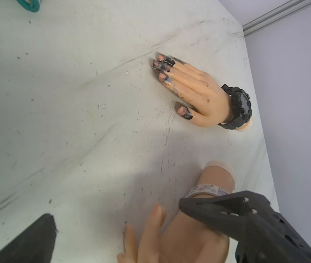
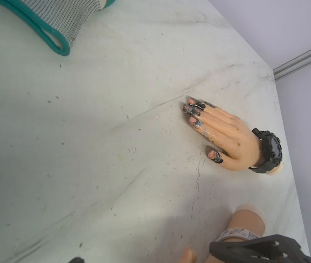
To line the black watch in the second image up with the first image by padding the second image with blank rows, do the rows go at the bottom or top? bottom
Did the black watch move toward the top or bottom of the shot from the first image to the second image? bottom
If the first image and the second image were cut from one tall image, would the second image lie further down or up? up
